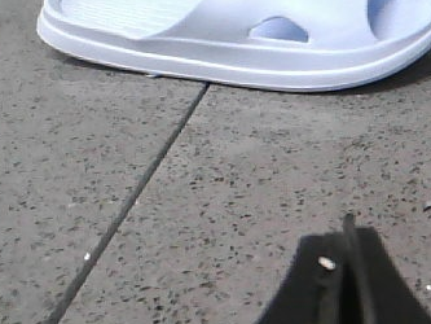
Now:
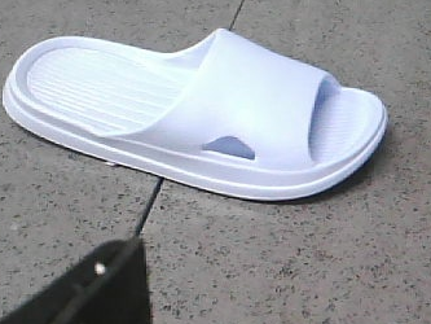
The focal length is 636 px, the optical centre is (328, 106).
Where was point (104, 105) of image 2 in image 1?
[141, 17]
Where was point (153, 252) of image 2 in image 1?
[201, 137]
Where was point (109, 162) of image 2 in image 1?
[150, 74]
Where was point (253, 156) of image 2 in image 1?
[306, 37]
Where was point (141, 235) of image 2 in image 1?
[187, 125]
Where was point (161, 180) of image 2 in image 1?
[207, 85]
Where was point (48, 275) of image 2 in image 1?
[80, 161]
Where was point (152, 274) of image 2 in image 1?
[200, 154]
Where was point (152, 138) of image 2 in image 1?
[191, 29]
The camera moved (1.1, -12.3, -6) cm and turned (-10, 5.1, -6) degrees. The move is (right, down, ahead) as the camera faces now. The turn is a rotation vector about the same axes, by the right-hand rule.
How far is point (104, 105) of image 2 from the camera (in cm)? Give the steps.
Same point in image 1: (141, 17)
Lens distortion: small
Without the rotation = (141, 17) rotated by (10, -5.1, 6) degrees = (85, -129)
Parallax in y = -129 - 105 = -234 px
Pixels from centre = -129 - 106 = -235 px
Depth = (focal length · move down - pixels from centre · move ahead) / parallax = (636 · (-12.3) - (-235) · (-6)) / (-234) = (-7822.8 - 1410) / (-234) = -9232.8 / (-234) = 39.5 cm
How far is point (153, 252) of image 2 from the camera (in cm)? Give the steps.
Same point in image 1: (201, 137)
Lens distortion: small
Without the rotation = (201, 137) rotated by (10, -5.1, 6) degrees = (143, 8)
Parallax in y = 8 - 252 = -244 px
Pixels from centre = 8 - 106 = -98 px
Depth = (focal length · move down - pixels from centre · move ahead) / parallax = (636 · (-12.3) - (-98) · (-6)) / (-244) = (-7822.8 - 588) / (-244) = -8410.8 / (-244) = 34.5 cm
